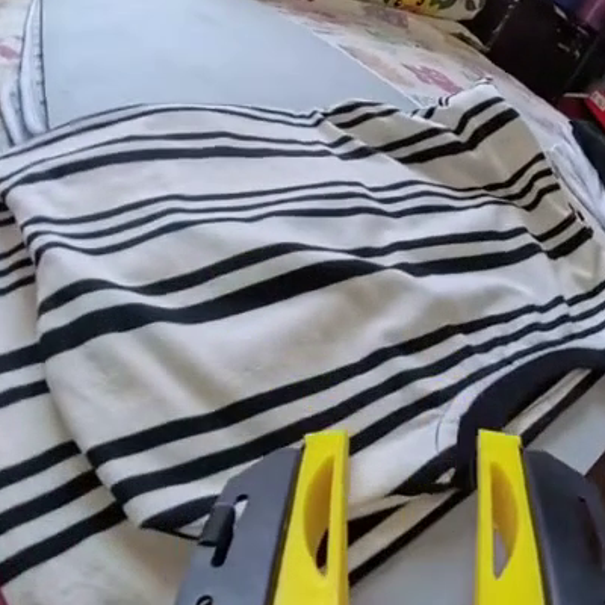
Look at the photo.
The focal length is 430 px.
Which of the two, the surface at (164, 563) or the surface at (431, 351), is further from the camera?
Answer: The surface at (431, 351)
How far is the surface at (260, 112) from where the picture was taken, in centimetres?
Answer: 37.1cm
The surface at (117, 536) or the surface at (126, 403): which one is farther away from the camera?
Answer: The surface at (126, 403)
What's the distance from my viewpoint to the surface at (459, 465), in centimetres?
Answer: 17.5cm
What distance separates the surface at (173, 83) from the camera, in centimetres?
Answer: 41.3cm
distance from the surface at (173, 83) to the surface at (431, 351), in centimetres?
Answer: 37.4cm
